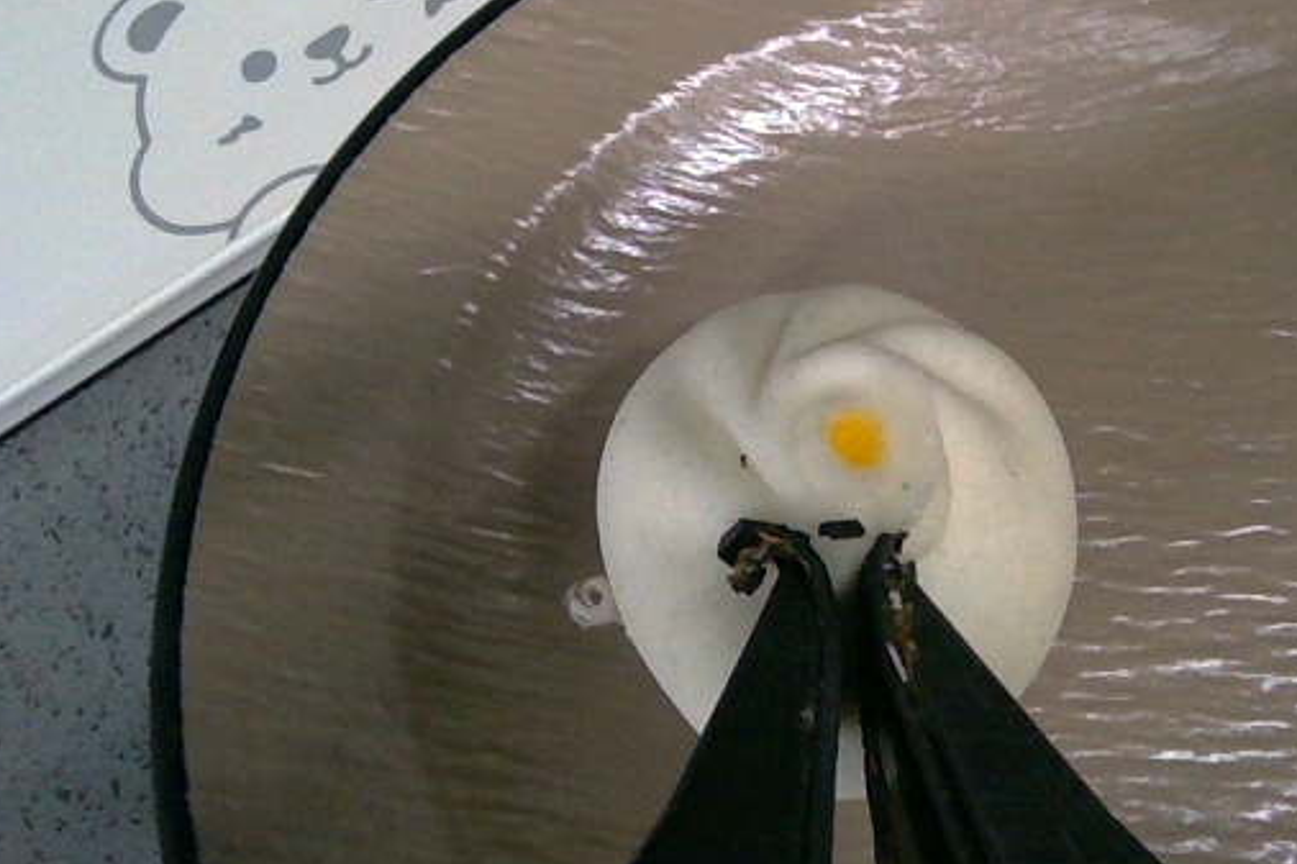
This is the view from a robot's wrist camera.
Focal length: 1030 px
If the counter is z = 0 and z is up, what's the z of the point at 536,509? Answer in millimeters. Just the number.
26
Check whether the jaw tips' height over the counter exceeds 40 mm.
Yes
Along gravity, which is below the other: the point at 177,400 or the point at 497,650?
point at 177,400
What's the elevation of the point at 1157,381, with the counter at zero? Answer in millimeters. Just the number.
22
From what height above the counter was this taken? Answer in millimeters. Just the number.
169
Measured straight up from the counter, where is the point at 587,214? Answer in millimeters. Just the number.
32
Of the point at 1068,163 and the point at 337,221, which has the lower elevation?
point at 1068,163
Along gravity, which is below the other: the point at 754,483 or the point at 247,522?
point at 247,522
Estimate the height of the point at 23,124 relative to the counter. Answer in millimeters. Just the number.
0
